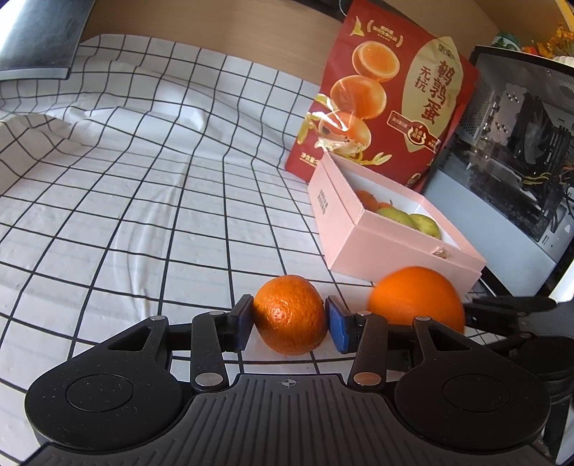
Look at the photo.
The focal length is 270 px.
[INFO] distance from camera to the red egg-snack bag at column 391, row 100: 37 centimetres
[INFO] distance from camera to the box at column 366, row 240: 23 centimetres
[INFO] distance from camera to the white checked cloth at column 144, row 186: 25 centimetres
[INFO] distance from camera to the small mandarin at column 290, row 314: 12 centimetres
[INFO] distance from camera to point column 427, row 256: 25 centimetres
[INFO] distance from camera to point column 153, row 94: 33 centimetres
